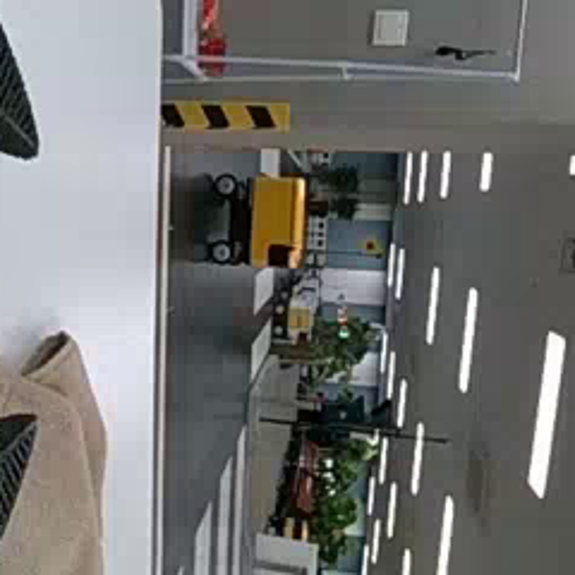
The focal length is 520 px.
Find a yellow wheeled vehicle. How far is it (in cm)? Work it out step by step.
Position in the image: (264, 245)
Endpoints: (256, 267), (259, 178)
Apparent size = √((259 - 256)² + (267 - 178)²) = 89 px
Actual size ≈ 71.2 cm
Depth = focal length × actual size / apparent size = 520 × 71.2 / 89 = 416.0 cm
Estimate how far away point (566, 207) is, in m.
3.880
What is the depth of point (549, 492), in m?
3.829
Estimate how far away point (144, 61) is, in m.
0.551
